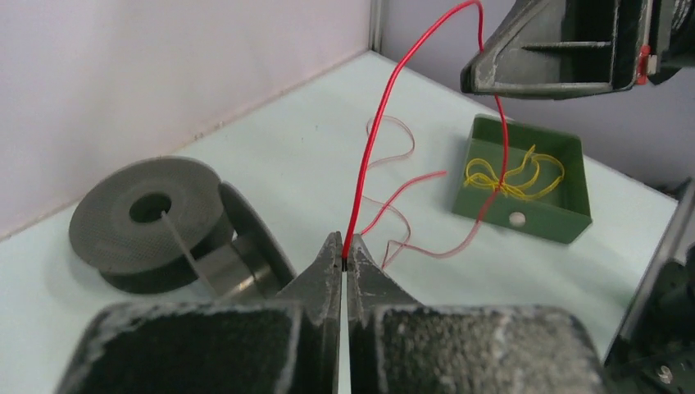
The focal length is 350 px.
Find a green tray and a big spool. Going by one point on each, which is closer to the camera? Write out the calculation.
Green tray: pixel (556, 213), depth ≈ 49.2 cm
Big spool: pixel (177, 240), depth ≈ 42.6 cm
Compare the depths: 42.6 < 49.2
Answer: big spool
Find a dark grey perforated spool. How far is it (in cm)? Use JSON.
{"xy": [121, 240], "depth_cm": 44.4}
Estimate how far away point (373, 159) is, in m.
0.64
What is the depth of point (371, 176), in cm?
61.5
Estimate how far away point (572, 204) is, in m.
0.55
